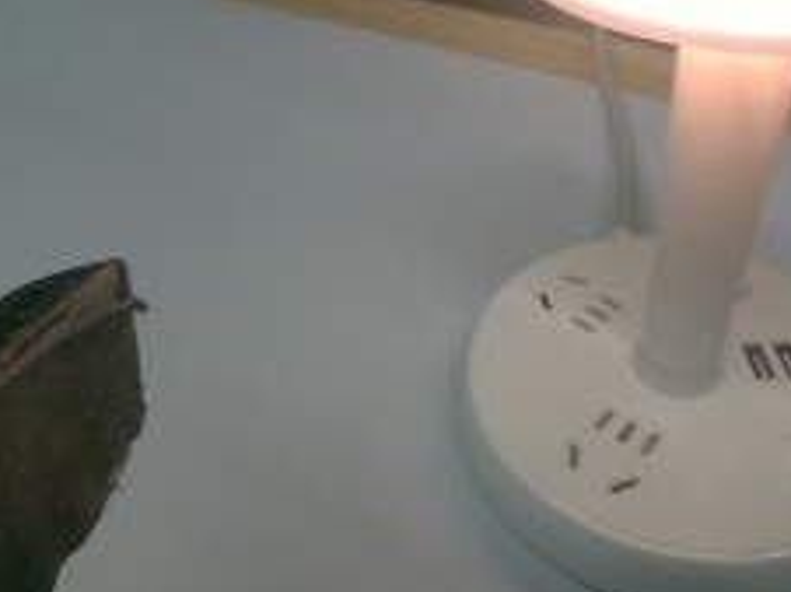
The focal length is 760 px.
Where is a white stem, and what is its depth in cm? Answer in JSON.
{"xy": [733, 85], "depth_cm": 14.6}
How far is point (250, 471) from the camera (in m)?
0.225
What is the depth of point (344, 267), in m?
0.294
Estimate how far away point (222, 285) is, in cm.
28.8
